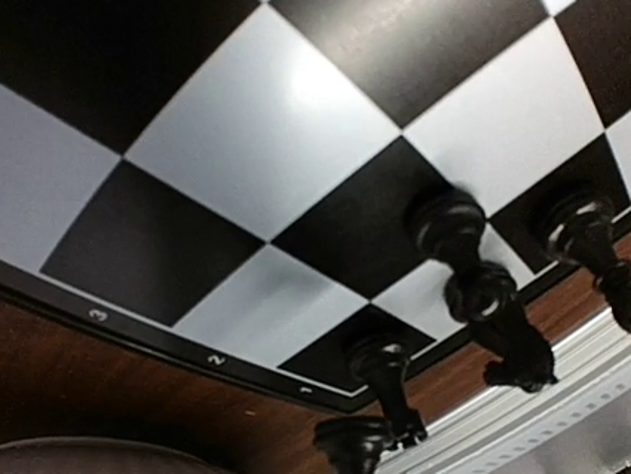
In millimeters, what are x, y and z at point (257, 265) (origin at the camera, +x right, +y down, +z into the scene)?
(-11, 5, 95)

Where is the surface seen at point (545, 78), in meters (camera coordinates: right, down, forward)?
(0.039, -0.028, 0.076)

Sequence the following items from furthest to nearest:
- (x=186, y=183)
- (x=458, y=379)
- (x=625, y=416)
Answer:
(x=625, y=416) > (x=458, y=379) > (x=186, y=183)

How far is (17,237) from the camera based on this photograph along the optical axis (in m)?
0.077

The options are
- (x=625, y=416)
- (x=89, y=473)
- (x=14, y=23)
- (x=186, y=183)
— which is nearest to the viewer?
(x=14, y=23)

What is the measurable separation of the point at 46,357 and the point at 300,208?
0.092 m

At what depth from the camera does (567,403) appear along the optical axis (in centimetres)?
24.1

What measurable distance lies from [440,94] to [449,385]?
149 millimetres

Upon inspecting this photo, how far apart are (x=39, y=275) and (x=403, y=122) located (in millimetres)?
71

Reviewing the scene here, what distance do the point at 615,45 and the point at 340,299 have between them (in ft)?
0.249

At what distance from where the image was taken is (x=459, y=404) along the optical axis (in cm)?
21.1

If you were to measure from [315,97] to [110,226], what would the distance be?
0.133 ft

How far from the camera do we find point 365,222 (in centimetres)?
9.3

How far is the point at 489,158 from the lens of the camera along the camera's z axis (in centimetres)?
8.7

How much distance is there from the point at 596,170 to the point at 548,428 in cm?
23.2

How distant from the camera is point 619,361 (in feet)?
0.709

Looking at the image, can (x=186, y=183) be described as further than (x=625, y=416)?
No

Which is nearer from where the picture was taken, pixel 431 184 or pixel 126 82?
pixel 126 82

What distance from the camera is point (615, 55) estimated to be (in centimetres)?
7.5

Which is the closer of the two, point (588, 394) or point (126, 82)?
point (126, 82)

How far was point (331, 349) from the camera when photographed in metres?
0.122

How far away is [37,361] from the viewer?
12.7 centimetres

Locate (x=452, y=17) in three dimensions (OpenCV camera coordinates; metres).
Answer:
(0.019, -0.032, 0.066)
